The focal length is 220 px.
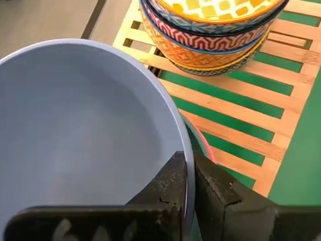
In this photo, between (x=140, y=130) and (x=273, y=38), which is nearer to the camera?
(x=140, y=130)

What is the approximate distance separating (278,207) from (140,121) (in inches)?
4.57

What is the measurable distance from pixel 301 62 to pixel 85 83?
22.2 centimetres

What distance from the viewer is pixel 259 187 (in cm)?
22.3

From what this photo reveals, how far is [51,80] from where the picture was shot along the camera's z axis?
0.461 feet

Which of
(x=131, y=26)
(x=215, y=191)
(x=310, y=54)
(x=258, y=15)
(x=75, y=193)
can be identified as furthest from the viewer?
(x=131, y=26)

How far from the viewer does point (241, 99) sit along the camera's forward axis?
249 millimetres

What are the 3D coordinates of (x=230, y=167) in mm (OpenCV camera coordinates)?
(77, 52, 235)

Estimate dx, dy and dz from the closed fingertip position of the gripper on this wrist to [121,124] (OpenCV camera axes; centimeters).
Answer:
(-4.1, -1.7, 4.4)

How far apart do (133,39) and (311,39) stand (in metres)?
0.218

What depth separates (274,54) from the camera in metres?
0.237

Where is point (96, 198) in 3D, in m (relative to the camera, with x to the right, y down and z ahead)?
(-0.045, 0.055, 0.154)

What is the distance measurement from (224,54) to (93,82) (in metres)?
0.103

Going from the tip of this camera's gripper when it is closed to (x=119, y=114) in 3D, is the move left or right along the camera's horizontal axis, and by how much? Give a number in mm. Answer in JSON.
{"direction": "left", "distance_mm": 42}

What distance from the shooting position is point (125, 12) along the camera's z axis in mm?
1529

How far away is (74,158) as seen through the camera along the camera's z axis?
0.160 m

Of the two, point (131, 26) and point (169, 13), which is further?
point (131, 26)

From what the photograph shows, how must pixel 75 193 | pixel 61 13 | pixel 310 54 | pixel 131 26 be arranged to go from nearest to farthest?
1. pixel 75 193
2. pixel 310 54
3. pixel 131 26
4. pixel 61 13

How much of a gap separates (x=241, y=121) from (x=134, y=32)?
0.620ft

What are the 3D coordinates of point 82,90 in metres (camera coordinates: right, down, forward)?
(-0.052, -0.020, 0.147)

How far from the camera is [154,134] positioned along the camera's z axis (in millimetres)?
142

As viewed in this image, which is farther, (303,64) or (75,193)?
(303,64)

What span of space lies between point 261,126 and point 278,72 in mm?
63

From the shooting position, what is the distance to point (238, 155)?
0.242 meters

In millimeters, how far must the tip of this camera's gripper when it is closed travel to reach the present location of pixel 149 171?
46

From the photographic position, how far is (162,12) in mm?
147

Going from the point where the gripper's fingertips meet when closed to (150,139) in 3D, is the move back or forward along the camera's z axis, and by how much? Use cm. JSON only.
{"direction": "forward", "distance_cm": 3.5}
